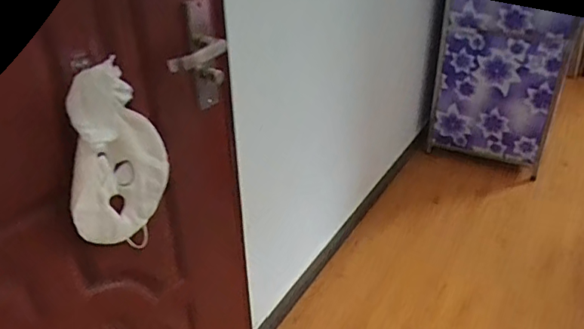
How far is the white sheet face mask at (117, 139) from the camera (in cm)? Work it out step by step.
Opposite edges: (112, 54), (121, 243)
Actual span ≈ 29.5 cm
Span in pixels = √((121 − 112)² + (243 − 54)²) = 189 px
Focal length ≈ 500 px
Depth = focal length × actual span ÷ span in pixels = 500 × 29.5 ÷ 189 = 78.0 cm
